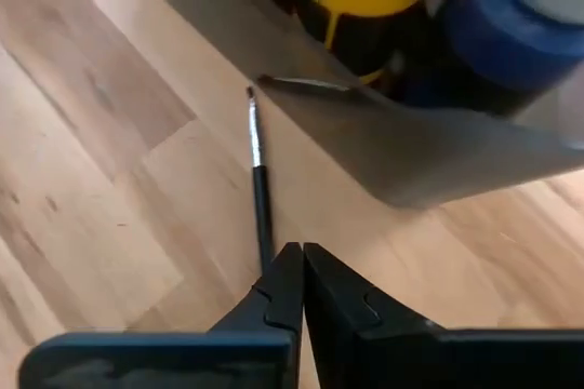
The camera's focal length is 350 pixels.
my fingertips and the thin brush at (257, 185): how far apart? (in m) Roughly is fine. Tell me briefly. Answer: Measured from the fingertips, the thin brush at (257, 185) is 0.04 m away.
